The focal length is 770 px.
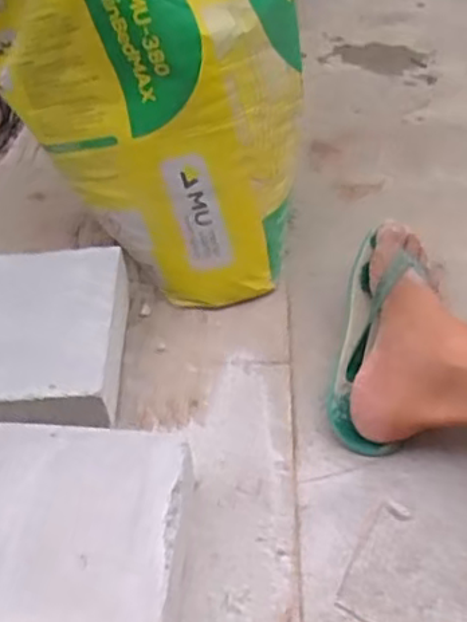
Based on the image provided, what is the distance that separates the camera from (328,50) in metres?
1.197

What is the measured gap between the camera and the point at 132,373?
76.2cm

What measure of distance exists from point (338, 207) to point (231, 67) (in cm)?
29.3

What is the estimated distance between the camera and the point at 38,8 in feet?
2.263

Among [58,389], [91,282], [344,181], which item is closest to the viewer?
[58,389]

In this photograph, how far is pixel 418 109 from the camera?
107.8 cm

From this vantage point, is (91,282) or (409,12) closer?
(91,282)

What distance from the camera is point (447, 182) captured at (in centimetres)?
96.2

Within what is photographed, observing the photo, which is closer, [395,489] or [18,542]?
[18,542]

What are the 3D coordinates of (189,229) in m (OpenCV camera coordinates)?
(-0.044, -0.082, 0.762)

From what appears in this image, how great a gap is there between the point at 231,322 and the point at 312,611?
291 millimetres

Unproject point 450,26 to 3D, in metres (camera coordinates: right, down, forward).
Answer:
(0.357, -0.469, 1.239)

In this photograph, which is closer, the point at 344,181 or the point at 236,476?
the point at 236,476

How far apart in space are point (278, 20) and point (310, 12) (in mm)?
613

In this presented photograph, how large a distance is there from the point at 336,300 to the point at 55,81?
370 mm

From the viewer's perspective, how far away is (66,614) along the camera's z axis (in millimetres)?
535

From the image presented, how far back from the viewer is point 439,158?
3.270 feet

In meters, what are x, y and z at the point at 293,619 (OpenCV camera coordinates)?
(0.043, 0.226, 0.605)

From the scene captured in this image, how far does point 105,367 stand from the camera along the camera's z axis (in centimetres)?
66.4

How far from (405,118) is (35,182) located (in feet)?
1.689

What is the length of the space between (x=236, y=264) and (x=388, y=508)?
26.8 centimetres

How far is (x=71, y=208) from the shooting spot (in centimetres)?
94.6

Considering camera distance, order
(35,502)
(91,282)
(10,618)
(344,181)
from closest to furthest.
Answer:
(10,618) → (35,502) → (91,282) → (344,181)
